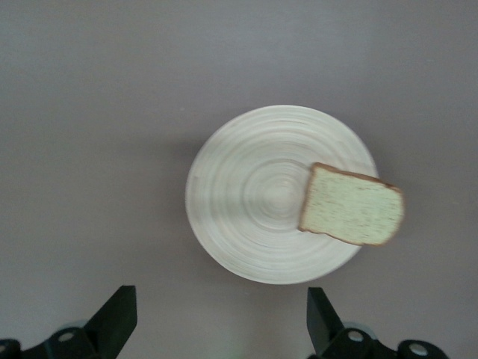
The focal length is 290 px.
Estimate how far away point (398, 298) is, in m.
0.542
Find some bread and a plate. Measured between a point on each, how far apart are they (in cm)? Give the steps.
Bread: pixel (352, 207), depth ≈ 43.6 cm
Plate: pixel (246, 187), depth ≈ 47.1 cm
Offset across the image ≈ 16.2 cm
Depth offset = 47.1 − 43.6 = 3.5 cm
Straight-line distance = √(offset across the image² + depth offset²) = √(16.2² + 3.5²) = 16.6 cm
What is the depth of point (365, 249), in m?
0.514
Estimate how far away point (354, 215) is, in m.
0.439
